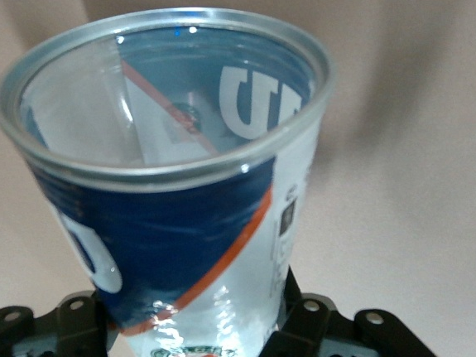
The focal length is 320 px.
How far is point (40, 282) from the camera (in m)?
0.232
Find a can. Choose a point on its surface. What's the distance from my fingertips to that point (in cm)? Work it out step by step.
Where the fingertips would meet: at (202, 283), depth: about 16.4 cm
Can: at (179, 183), depth: about 5.6 cm
Forward = object depth - fingertip depth = 5.6 - 16.4 = -10.8 cm
Right of the fingertips: about 0.3 cm
Down from the fingertips: about -5.8 cm
Straight-line distance = sqrt(forward^2 + right^2 + down^2) = sqrt((-10.8)^2 + 0.3^2 + (-5.8)^2) = 12.3 cm
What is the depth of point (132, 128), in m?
0.126
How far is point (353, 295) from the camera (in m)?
0.223
